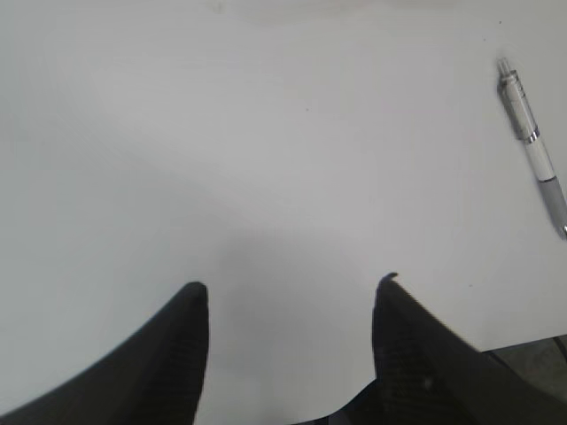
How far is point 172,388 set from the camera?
87mm

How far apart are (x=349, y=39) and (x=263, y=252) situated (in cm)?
15.6

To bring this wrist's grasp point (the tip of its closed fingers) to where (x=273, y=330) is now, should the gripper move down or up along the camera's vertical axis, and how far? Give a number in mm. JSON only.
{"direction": "down", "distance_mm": 61}

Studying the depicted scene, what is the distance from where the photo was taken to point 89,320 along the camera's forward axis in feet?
0.924

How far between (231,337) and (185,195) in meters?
0.103

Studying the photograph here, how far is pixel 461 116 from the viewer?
315 millimetres

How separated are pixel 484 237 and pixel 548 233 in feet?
0.180

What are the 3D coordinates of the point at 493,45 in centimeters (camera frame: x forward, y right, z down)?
(31.4, 14.9, -10.9)

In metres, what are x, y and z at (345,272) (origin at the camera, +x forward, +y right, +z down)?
(0.310, 0.044, 0.053)

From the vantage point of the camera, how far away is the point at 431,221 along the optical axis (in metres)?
0.318

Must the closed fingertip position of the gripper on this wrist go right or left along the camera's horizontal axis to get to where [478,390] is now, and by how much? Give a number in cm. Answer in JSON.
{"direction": "right", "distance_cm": 2.9}

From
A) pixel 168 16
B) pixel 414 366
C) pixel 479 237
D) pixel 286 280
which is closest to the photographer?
pixel 414 366

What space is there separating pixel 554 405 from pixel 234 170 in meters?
0.240

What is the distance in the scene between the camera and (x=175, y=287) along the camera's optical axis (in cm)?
28.9

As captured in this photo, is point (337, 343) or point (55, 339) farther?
point (337, 343)

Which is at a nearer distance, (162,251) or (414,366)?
(414,366)

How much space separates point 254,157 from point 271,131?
0.067 feet

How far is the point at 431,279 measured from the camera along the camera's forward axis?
32.3 centimetres

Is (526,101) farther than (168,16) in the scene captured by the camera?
Yes

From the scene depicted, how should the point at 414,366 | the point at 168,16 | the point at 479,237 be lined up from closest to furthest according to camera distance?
1. the point at 414,366
2. the point at 168,16
3. the point at 479,237

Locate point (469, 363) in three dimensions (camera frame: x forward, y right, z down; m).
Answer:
(0.079, 0.033, 0.030)

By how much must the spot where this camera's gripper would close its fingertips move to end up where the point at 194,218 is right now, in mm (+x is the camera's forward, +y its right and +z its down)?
(167, -61, -18)

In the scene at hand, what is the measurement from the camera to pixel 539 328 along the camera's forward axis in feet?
1.128

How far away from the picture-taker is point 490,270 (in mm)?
331

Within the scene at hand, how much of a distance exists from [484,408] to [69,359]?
283 mm

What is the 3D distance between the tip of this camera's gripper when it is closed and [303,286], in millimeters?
187

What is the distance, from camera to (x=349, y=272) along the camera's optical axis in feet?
1.018
